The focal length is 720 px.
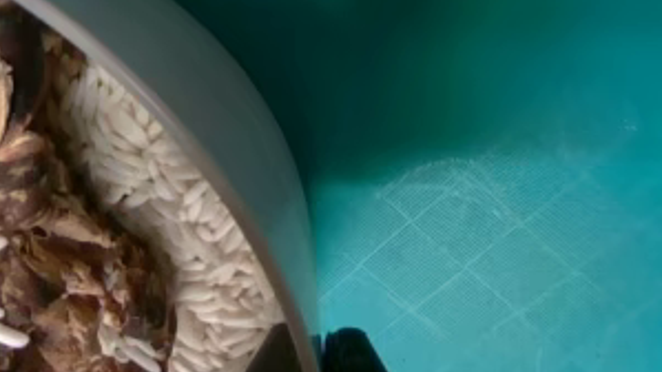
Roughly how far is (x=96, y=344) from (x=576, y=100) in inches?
3.03

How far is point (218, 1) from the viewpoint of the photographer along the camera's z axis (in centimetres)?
10.7

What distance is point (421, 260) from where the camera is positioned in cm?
12.3

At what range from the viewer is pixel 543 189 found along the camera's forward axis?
11.4 centimetres

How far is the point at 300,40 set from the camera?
0.11 metres

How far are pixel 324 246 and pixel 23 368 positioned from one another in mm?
50

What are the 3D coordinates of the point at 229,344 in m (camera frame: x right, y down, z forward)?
(-0.016, 0.024, 0.113)

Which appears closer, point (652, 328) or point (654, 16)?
point (654, 16)

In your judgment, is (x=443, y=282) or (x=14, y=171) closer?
(x=14, y=171)

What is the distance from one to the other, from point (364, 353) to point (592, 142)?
0.163 feet

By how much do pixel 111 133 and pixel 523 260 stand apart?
6.8 centimetres

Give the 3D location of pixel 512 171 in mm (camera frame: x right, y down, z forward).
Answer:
(28, -2, 113)

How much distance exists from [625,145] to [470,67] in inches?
1.03

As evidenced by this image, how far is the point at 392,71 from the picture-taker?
0.11m

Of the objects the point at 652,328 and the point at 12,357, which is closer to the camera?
the point at 12,357

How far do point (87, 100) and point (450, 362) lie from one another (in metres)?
0.08

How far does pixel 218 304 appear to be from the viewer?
0.362ft

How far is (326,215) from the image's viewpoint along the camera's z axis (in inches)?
4.78

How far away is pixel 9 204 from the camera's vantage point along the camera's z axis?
8.8 cm

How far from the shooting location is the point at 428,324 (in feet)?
0.42

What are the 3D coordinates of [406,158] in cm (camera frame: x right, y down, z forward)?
(1.2, -0.5, 11.4)
